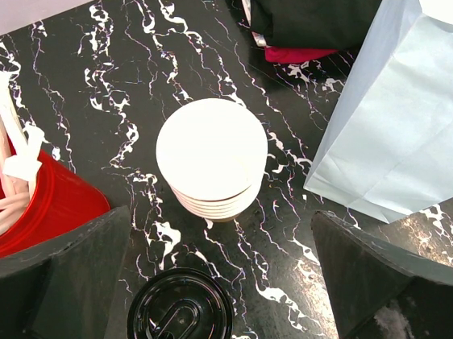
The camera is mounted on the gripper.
(1) So in this shot, is the round black plastic lid right or left of the red cup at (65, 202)?
Solution: right
(2) To get the red cup over to the paper bag at (401, 146), would it have to go right or left in the image?
Solution: right
(3) Should the red cup go down or up in the frame in order to reach the round black plastic lid?
Solution: down
